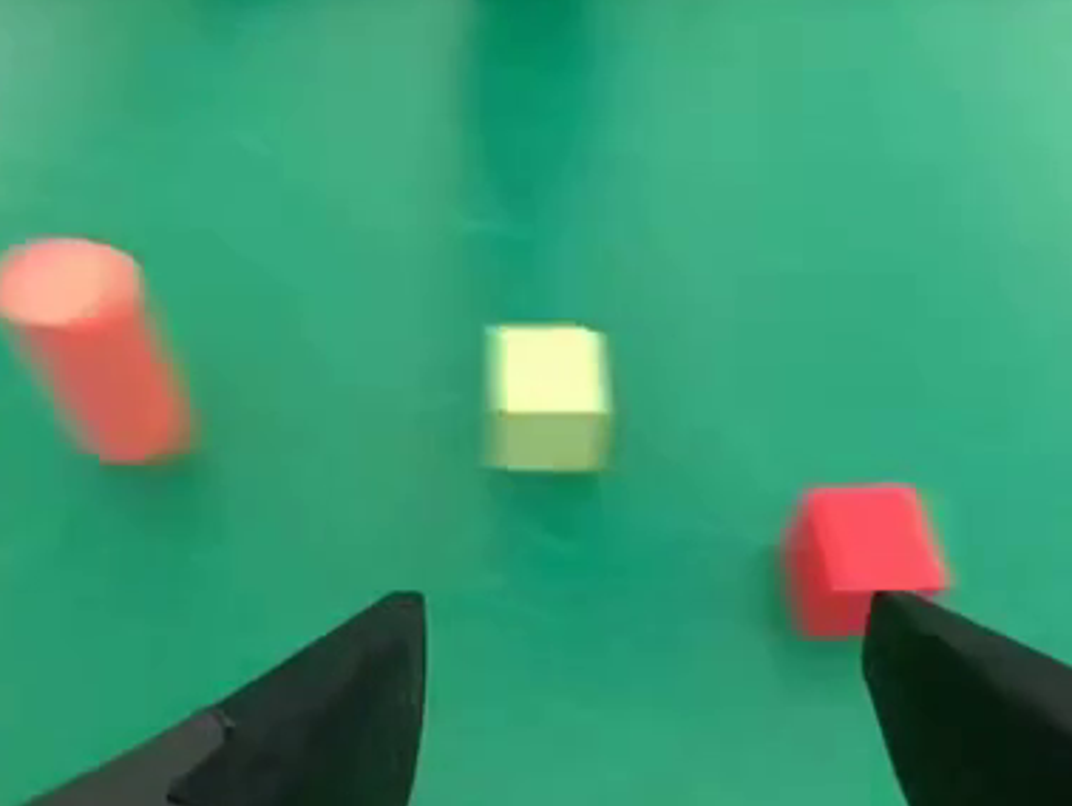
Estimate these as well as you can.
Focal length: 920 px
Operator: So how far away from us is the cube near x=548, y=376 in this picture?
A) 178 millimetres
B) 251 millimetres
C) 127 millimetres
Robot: B)
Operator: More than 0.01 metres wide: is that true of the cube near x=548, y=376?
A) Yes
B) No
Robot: A)
